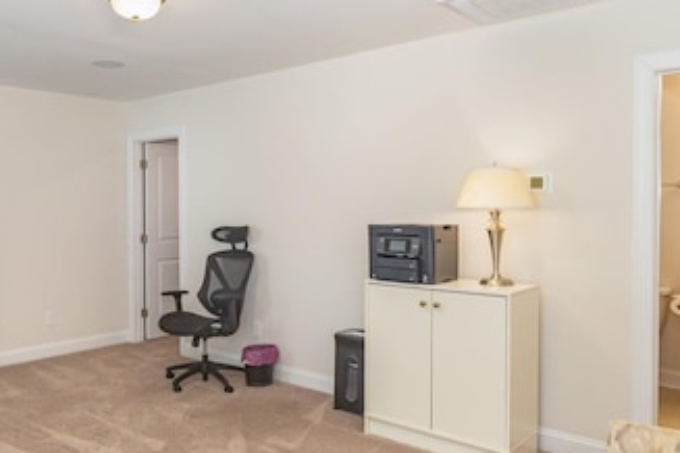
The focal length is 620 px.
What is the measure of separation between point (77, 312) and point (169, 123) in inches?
76.4

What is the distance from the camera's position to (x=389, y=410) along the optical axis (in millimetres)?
3682

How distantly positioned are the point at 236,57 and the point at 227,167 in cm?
111

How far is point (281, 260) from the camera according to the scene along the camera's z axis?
4825 mm

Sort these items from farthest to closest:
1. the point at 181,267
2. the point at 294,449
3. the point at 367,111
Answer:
1. the point at 181,267
2. the point at 367,111
3. the point at 294,449

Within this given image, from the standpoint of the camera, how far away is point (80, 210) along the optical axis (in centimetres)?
543

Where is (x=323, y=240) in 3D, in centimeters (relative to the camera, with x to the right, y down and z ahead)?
(-15, 10, 459)

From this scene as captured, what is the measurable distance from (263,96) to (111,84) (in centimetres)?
130

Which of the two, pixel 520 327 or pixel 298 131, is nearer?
pixel 520 327

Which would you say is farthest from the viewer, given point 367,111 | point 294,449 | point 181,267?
point 181,267

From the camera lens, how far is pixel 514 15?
3.59 metres

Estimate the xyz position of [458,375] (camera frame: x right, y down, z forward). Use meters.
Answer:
(0.59, 0.78, 3.45)

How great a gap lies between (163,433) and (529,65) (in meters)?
2.96

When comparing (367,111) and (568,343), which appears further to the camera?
(367,111)

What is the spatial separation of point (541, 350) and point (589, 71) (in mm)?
1517

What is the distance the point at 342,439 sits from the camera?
363 centimetres

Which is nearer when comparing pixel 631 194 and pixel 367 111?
pixel 631 194

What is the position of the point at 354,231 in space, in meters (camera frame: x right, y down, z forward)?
(0.07, 0.03, 4.44)

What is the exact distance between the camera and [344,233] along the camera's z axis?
14.7ft

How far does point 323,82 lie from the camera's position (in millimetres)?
4518

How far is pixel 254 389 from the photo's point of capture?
14.9 ft

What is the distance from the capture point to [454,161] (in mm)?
3997

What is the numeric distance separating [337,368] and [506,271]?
1.20 meters
